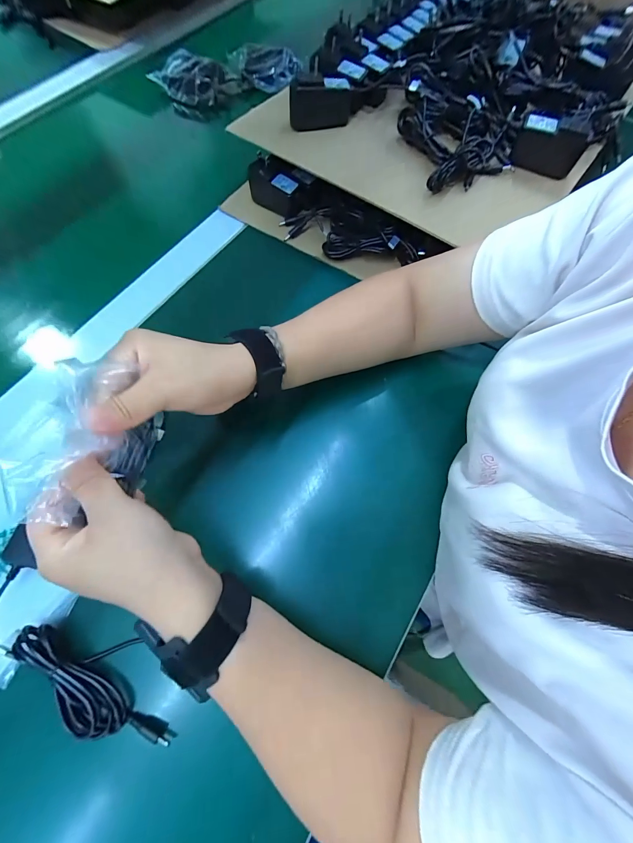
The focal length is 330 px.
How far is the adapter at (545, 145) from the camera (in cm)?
38.0
